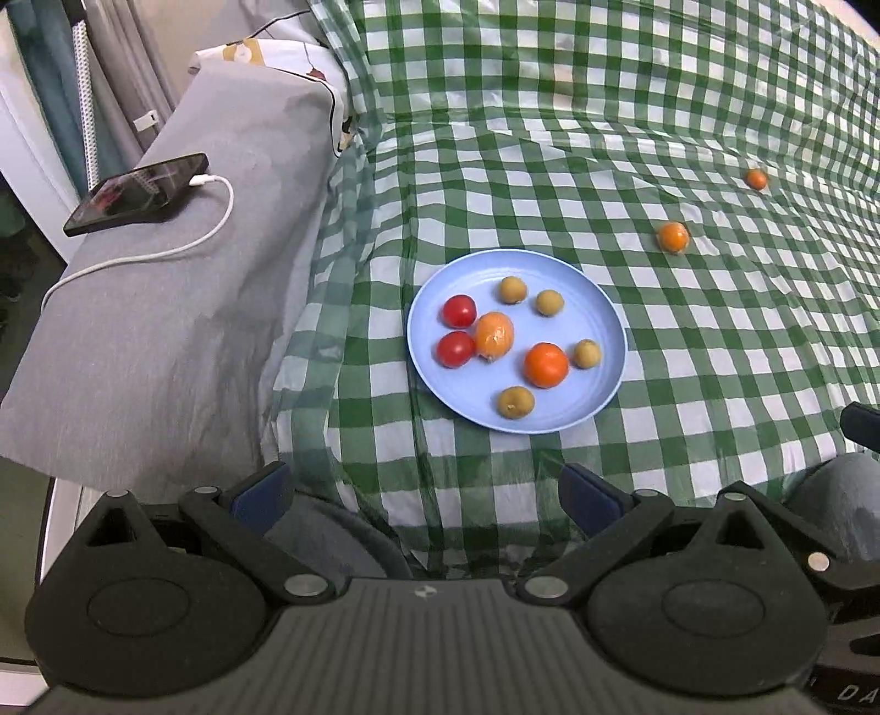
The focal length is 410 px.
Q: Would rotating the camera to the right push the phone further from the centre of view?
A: Yes
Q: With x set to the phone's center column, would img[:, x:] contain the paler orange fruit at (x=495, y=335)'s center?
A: Yes
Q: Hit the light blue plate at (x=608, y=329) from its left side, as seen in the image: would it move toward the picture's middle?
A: No
